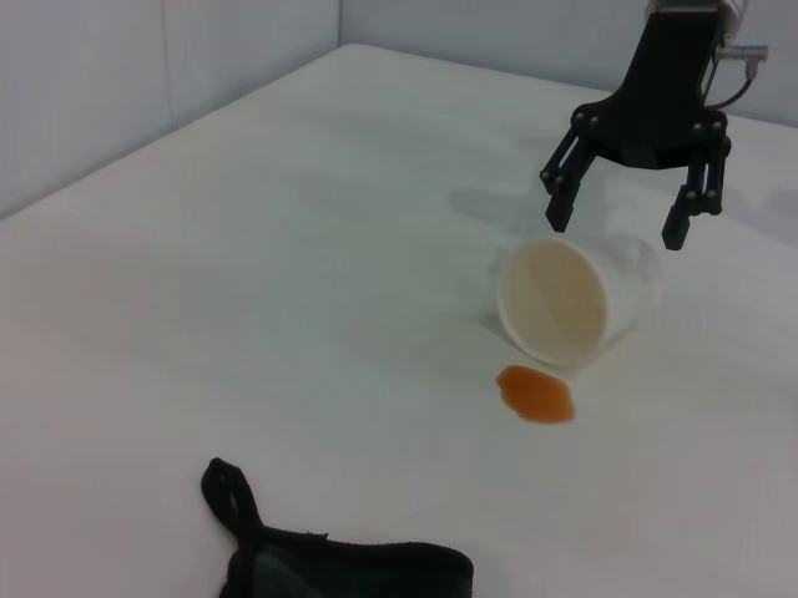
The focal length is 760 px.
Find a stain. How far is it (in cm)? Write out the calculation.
Position in the image: (536, 394)
Opposite edges: (496, 383), (574, 409)
Size in pixels = sqrt((574 - 496)^2 + (409 - 383)^2) = 82 px
Physical size ≈ 4.2 cm
Distance = focal length * physical size / size in pixels = 760 * 4.2 / 82 = 38.9 cm
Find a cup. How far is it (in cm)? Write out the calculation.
Position in the image: (567, 300)
Opposite edges: (576, 238), (580, 368)
Size in pixels = sqrt((580 - 576)^2 + (368 - 238)^2) = 130 px
Physical size ≈ 7.2 cm
Distance = focal length * physical size / size in pixels = 760 * 7.2 / 130 = 42.1 cm
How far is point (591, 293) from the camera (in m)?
0.408
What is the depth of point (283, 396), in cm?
37.6
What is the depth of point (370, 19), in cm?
91.9
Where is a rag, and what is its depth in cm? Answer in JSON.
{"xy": [338, 567], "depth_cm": 28.1}
